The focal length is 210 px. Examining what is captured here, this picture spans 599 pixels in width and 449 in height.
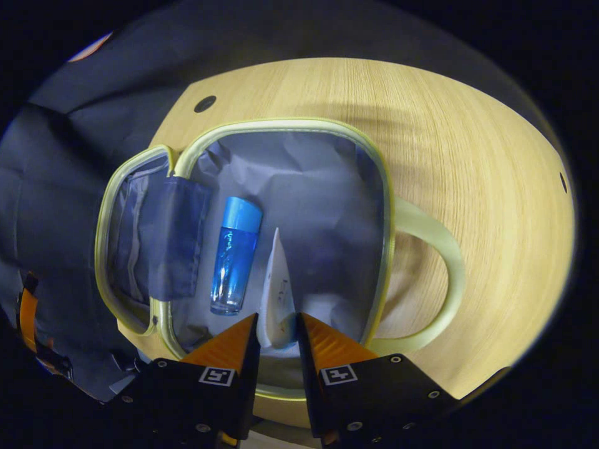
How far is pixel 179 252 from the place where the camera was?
7.52 inches

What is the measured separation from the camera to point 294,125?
0.170 m

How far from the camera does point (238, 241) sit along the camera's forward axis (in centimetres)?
19.5

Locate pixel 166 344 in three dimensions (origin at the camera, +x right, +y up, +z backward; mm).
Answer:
(-151, -163, -158)

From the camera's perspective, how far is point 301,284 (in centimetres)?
19.7

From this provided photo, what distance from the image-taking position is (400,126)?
8.27 inches

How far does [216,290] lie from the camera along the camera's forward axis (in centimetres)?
19.2

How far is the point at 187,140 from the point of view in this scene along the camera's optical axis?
304 mm

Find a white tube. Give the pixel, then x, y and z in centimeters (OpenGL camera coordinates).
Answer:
[276,293], at (-1.4, -4.9, -11.9)

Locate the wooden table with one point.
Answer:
[466, 156]

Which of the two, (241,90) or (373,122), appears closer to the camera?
(373,122)

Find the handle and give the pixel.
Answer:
(435,244)

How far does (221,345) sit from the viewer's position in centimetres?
8.7

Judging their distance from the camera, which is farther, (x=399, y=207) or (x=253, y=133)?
(x=253, y=133)

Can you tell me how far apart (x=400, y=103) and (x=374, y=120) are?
0.063m

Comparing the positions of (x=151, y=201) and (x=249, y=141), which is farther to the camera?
(x=151, y=201)

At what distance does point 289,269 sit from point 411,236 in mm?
141

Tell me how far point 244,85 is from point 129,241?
1.263 ft

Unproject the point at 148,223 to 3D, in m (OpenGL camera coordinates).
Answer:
(-0.229, 0.004, -0.247)

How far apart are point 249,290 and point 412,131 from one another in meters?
0.303

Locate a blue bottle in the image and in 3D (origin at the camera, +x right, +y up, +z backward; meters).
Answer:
(233,256), at (-0.066, -0.037, -0.194)
